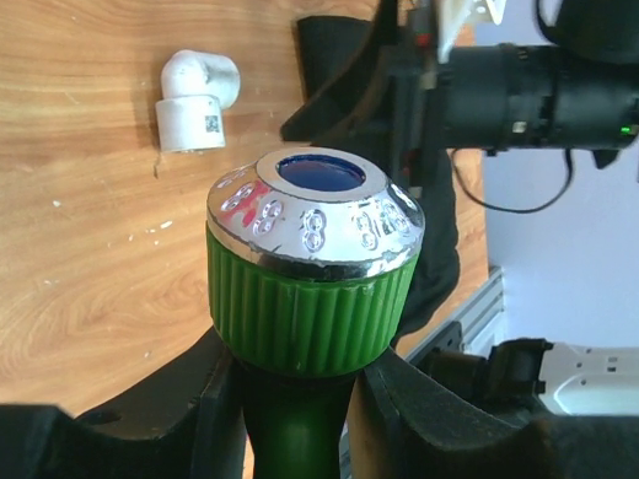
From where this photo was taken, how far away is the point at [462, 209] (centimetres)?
I'd say 73.0 centimetres.
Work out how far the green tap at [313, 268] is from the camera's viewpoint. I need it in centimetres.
Estimated at 8.3 centimetres.
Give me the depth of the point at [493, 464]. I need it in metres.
It's about 0.039 metres away.
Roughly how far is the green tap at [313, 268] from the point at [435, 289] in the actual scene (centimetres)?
It comes to 52.0 centimetres.
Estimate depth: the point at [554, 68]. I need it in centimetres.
That's 28.0 centimetres.
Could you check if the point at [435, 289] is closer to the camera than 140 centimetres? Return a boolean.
true
